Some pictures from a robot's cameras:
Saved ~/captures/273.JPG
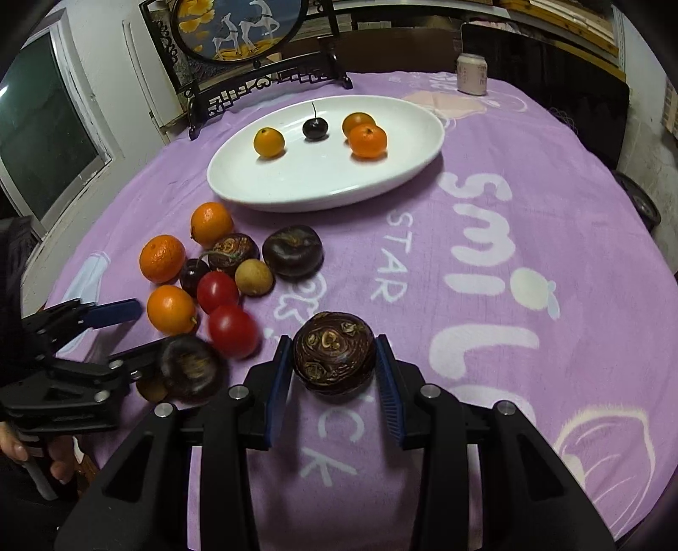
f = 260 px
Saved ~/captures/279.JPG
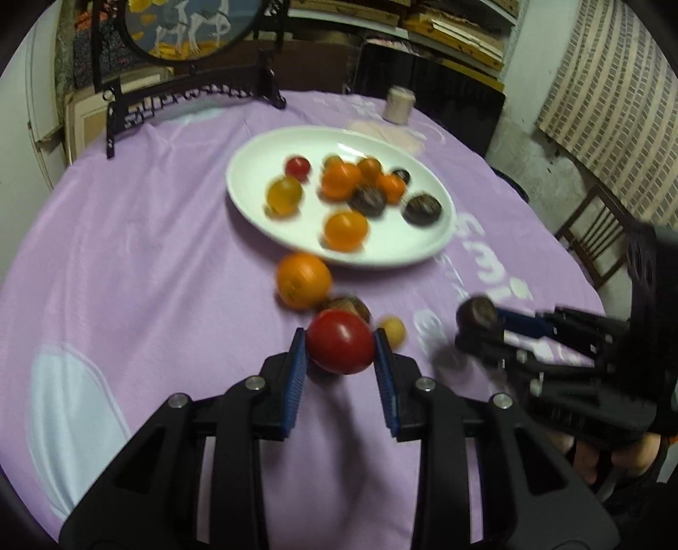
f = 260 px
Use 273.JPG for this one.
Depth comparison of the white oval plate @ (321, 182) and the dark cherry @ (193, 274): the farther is the white oval plate.
